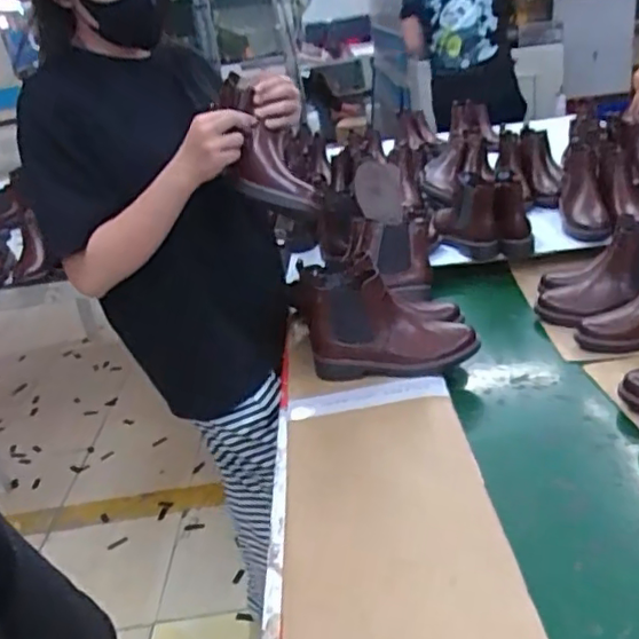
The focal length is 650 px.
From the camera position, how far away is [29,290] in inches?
77.57

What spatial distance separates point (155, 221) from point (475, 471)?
586mm

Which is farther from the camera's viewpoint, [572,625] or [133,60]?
[133,60]

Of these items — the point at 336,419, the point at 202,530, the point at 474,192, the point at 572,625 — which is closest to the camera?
the point at 572,625

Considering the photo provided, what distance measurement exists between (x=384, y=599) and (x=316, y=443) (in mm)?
301

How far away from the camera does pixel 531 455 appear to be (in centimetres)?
87.9

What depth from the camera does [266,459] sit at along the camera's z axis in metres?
1.17

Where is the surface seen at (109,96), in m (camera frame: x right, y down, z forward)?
(-0.314, -0.335, 1.016)

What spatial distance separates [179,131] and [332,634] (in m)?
0.74

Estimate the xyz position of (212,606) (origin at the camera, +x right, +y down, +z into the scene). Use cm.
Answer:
(-27.9, 75.8, 174.2)

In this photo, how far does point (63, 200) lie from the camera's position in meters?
0.99

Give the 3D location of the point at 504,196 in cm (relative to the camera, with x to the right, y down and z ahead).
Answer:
(40.0, -26.5, 138.2)

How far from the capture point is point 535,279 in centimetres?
141.6

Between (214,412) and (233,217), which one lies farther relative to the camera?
(214,412)

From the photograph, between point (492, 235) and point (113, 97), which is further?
point (492, 235)

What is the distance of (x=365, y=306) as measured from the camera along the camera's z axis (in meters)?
1.04

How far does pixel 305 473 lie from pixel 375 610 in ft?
0.81

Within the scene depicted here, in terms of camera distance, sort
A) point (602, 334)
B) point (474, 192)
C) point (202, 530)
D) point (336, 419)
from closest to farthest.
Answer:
1. point (336, 419)
2. point (602, 334)
3. point (474, 192)
4. point (202, 530)

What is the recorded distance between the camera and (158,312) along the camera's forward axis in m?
1.14

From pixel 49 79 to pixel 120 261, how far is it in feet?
0.93

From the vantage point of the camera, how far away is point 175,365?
46.22 inches

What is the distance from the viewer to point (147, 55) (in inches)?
42.04

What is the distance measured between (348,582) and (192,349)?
1.905 feet
